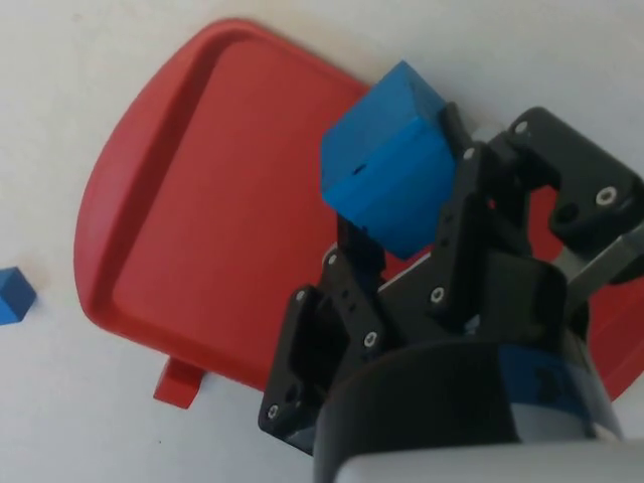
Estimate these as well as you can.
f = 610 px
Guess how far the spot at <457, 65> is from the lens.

332 millimeters

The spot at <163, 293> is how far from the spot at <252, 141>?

144 millimeters

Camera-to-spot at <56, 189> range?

394 millimeters

